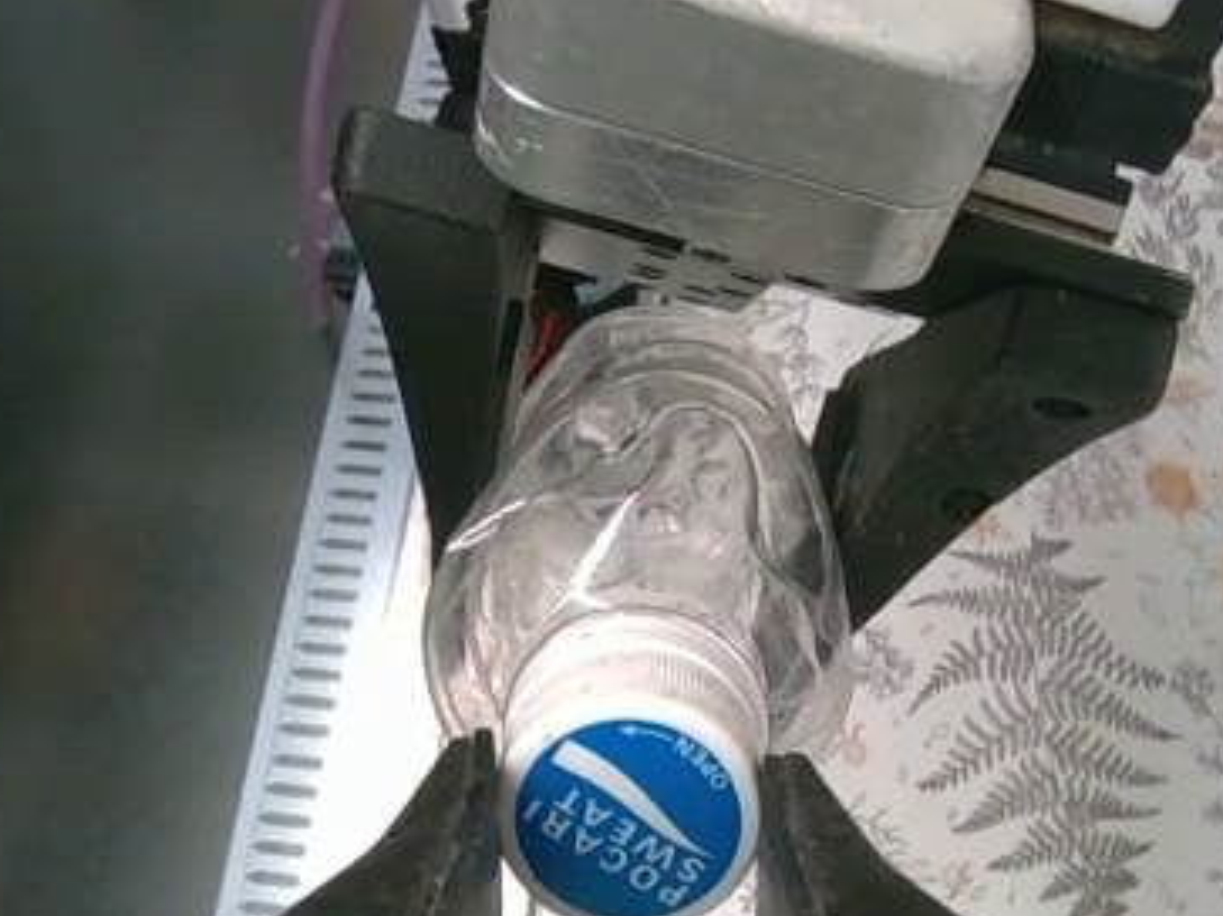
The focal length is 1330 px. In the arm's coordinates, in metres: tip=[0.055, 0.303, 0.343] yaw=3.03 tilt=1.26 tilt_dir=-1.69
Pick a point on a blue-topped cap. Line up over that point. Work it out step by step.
Blue-topped cap: pixel (624, 813)
Going straight down, the gripper lands at: (641, 777)
Error right in the image ≈ -0.001 m
Error up in the image ≈ -0.006 m
Image right, in the arm's axes = (cos(yaw), sin(yaw)) = (cos(3.03), sin(3.03)) = (-0.994, 0.111)
Image up, in the arm's axes = (-sin(yaw), cos(yaw)) = (-0.111, -0.994)
Move = error right × image right + error up × image up = -0.001 × (-0.994, 0.111) + (-0.006) × (-0.111, -0.994) = (0.002, 0.006) m
New position = tip + move = (0.055, 0.303) + (0.002, 0.006) = (0.057, 0.309) m
Distance to move = √(0.002² + 0.006²) = 0.006 m
Lined up to begin with (within 0.02 m)? 0.006 < 0.02, so yes
